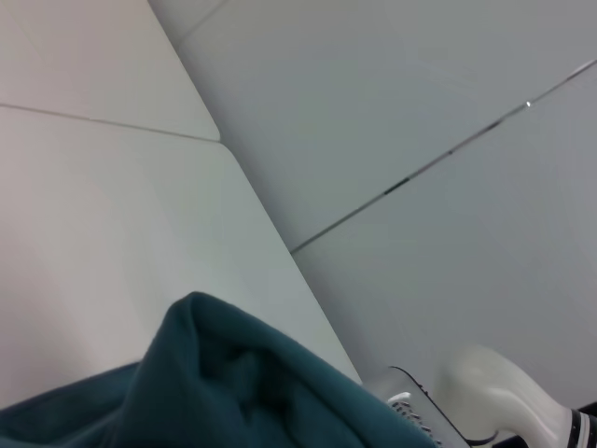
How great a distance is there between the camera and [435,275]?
0.805 m

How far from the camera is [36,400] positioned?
1.217 ft

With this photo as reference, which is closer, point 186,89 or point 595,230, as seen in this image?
point 595,230

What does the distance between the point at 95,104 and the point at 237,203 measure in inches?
9.45

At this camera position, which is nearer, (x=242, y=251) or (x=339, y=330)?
(x=242, y=251)

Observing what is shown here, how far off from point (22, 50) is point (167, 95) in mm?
244

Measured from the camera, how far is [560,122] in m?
0.733

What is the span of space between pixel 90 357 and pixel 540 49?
0.646 m

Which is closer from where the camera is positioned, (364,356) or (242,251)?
(242,251)

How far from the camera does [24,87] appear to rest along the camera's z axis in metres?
0.544

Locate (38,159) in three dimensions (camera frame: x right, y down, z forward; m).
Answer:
(-0.224, -0.061, 0.506)

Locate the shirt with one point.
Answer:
(234, 383)

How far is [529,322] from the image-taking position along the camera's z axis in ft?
2.512

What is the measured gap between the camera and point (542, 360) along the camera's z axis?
76.5 cm

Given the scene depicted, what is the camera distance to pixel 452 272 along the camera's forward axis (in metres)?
0.796

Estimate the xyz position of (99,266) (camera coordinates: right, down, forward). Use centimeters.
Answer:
(-16.7, 3.4, 49.5)

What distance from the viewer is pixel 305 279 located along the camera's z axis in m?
0.872

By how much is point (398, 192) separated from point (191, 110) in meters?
0.326
